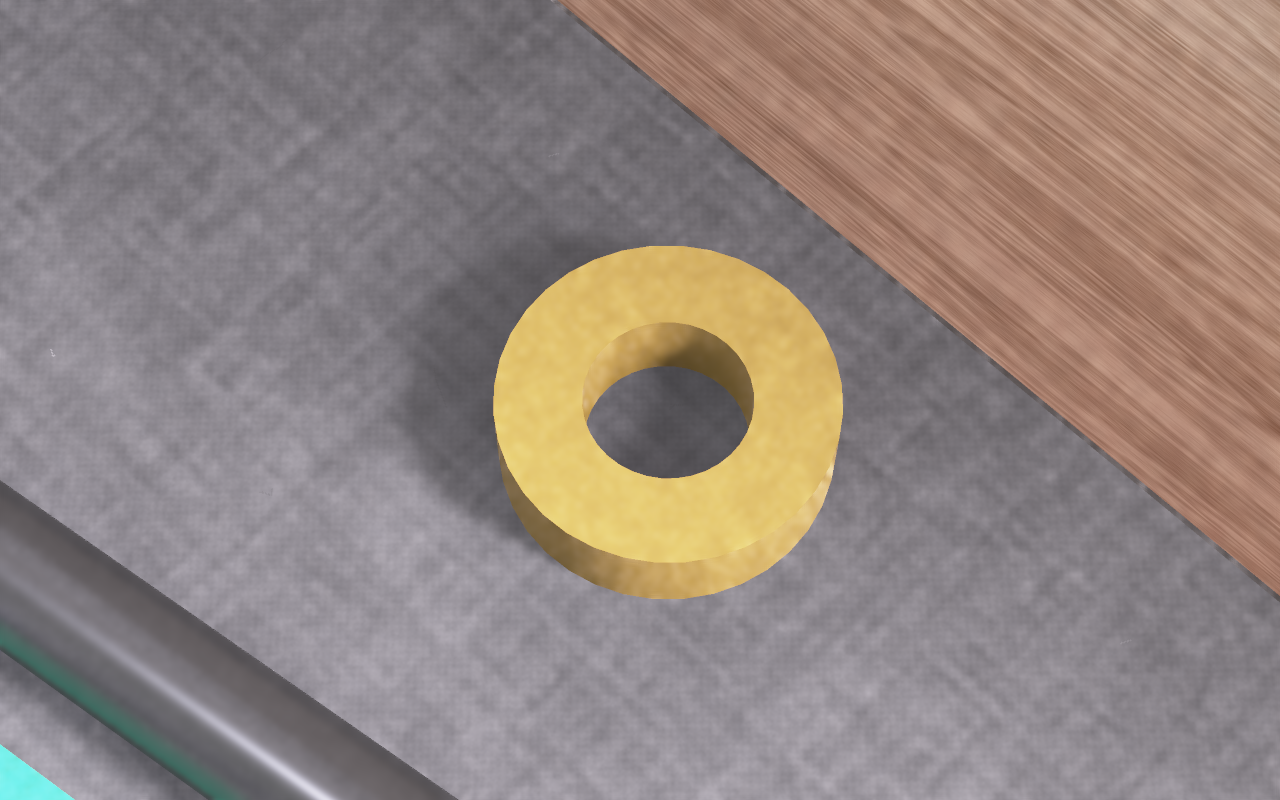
Q1. Does pixel 873,485 fall at a range of less than 20 cm from the camera?
[A] No
[B] Yes
A1. A

Q2. Is it pixel 1053,79 or pixel 65,657 that's closer to the camera?
[A] pixel 65,657
[B] pixel 1053,79
A2. A

Q3. Is pixel 6,575 at a shallower depth than pixel 52,81?
[A] Yes
[B] No
A3. A

Q4. Compute the depth of pixel 575,495 in camera coordinates.
[A] 43.9 cm
[B] 6.5 cm
[C] 12.3 cm
[D] 23.3 cm
A4. A

